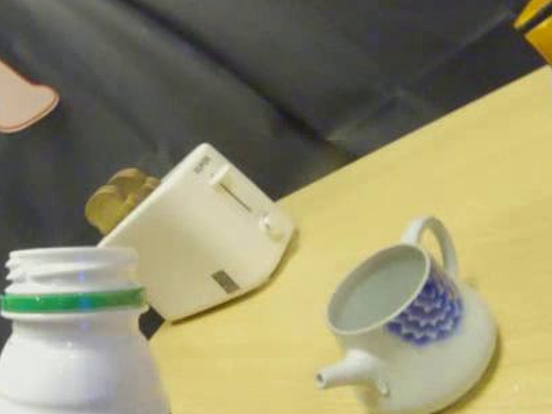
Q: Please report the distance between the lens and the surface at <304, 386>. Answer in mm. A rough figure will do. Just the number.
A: 322
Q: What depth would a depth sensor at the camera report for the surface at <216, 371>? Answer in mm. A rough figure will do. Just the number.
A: 433
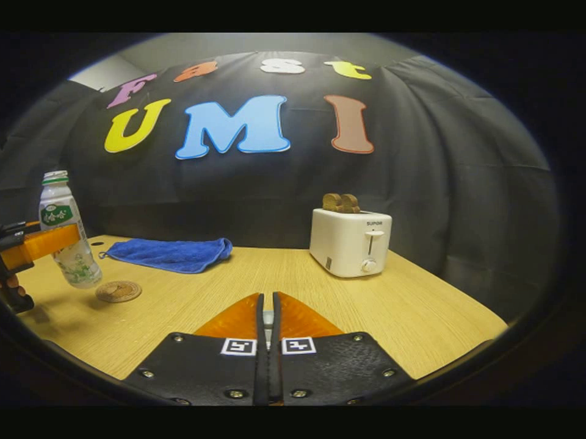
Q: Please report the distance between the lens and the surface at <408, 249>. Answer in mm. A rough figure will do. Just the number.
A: 588
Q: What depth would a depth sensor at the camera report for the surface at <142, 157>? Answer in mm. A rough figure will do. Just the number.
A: 492
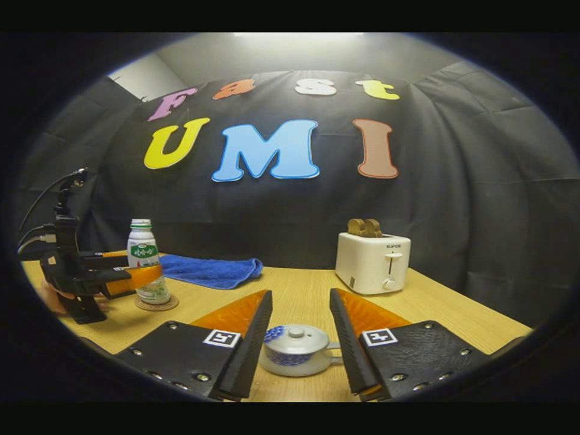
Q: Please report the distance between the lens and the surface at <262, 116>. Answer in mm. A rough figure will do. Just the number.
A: 606
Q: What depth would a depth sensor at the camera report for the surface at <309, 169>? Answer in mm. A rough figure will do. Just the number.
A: 592
